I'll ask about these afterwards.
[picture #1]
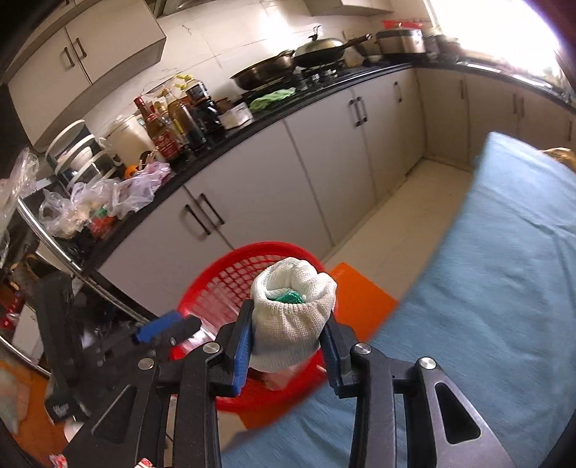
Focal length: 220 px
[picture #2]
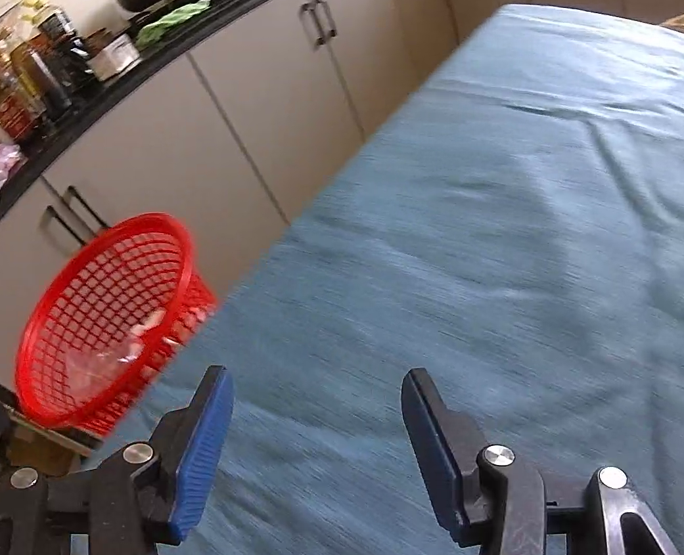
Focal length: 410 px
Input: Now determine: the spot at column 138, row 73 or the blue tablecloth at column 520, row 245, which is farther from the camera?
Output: the spot at column 138, row 73
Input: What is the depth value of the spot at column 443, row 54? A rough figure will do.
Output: 1.42 meters
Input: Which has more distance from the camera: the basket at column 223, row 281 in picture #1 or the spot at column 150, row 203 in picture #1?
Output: the spot at column 150, row 203 in picture #1
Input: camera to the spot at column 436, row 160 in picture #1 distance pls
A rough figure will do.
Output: 1.28 meters
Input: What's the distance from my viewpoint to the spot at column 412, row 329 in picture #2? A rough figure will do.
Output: 0.19 meters
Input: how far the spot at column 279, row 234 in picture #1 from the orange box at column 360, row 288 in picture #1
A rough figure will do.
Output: 0.52 meters
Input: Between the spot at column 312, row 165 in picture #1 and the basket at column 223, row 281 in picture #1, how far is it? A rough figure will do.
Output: 0.65 meters
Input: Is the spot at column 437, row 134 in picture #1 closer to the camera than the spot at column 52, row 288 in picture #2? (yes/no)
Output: no
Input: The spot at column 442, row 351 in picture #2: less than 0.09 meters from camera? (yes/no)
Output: no
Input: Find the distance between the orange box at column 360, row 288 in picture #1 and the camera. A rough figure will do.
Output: 0.39 meters
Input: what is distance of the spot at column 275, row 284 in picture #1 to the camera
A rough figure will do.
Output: 0.13 meters
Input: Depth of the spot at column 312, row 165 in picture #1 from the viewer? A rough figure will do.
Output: 0.81 meters
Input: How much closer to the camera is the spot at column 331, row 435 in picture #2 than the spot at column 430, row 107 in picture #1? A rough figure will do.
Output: 0.85 meters
